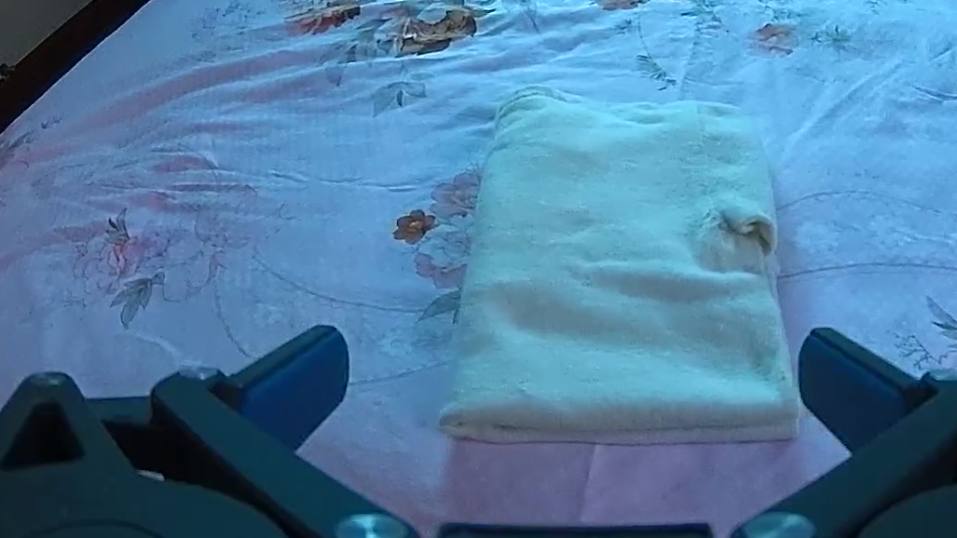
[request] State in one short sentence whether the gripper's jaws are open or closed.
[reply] The gripper's jaws are open.
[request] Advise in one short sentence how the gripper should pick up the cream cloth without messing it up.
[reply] Grip all of its layers together and lift slowly, keeping it level.
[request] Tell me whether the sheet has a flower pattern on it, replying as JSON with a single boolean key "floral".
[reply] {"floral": true}
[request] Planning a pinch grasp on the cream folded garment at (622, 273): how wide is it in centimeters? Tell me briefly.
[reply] To fit around the cream folded garment at (622, 273), the fingers should spread 18.2 cm.
